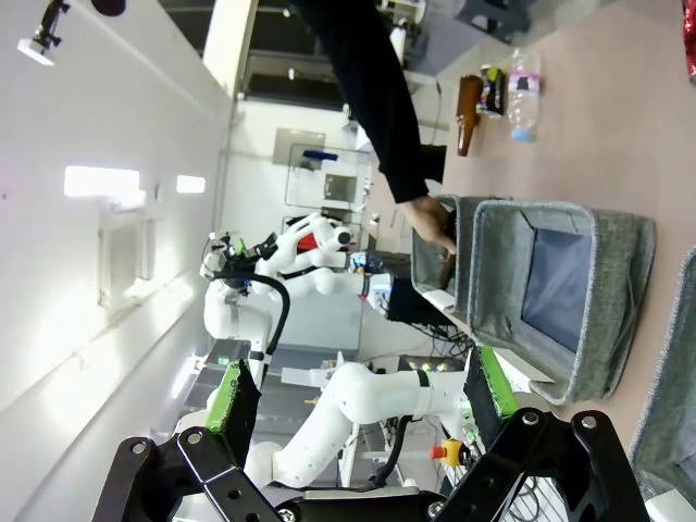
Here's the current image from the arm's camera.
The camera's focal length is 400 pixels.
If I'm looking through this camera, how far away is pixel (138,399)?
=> 3.17 meters
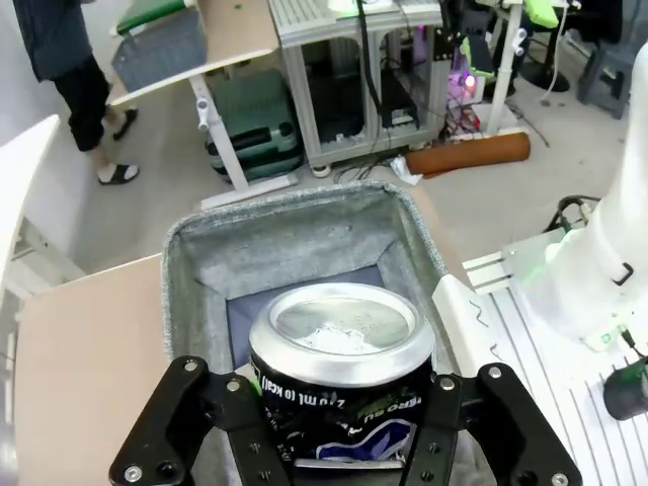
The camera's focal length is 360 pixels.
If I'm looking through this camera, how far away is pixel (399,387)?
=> 0.10 meters
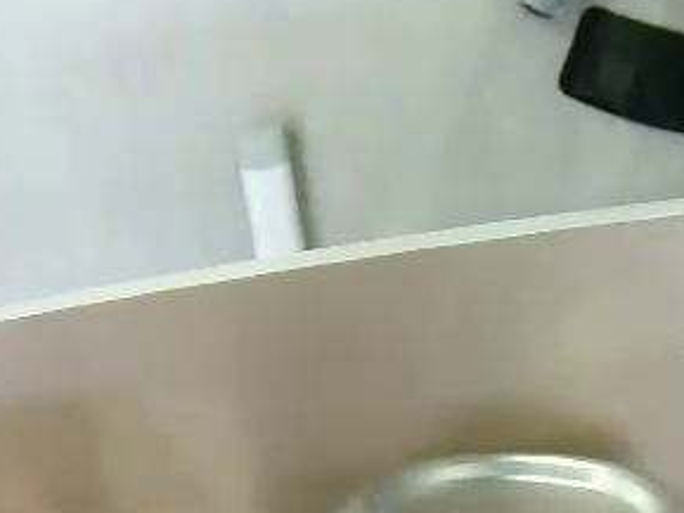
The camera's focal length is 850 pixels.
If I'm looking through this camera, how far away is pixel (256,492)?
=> 0.13 meters
